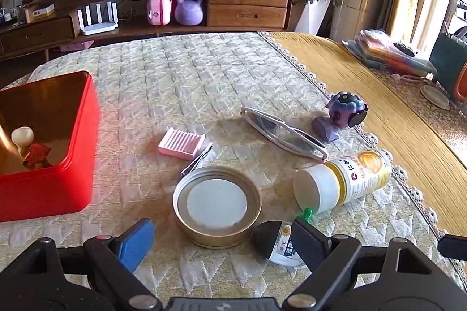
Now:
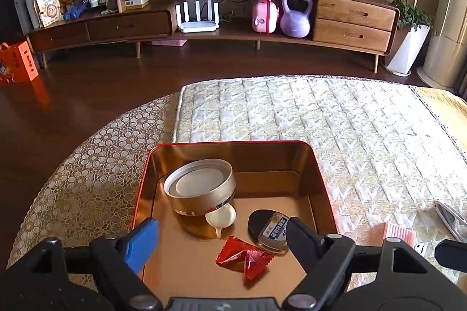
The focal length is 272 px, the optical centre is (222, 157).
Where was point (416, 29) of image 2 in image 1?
[312, 1]
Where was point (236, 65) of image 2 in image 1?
hidden
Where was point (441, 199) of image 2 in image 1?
[259, 110]
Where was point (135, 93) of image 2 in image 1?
hidden
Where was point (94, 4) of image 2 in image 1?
[7, 18]
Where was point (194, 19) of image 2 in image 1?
[96, 21]
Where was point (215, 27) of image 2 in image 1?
[115, 26]
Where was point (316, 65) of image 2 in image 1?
hidden
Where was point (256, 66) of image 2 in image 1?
hidden
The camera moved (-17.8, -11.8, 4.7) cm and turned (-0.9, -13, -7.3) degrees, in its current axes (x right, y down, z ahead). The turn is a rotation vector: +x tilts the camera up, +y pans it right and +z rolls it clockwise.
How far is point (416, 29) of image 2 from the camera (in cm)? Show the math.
In image 1: (312, 1)
Lens distortion: too large to triangulate
Depth ≈ 117.1 cm
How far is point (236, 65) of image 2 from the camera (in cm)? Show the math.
In image 1: hidden, so can't triangulate
Depth ≈ 151.4 cm
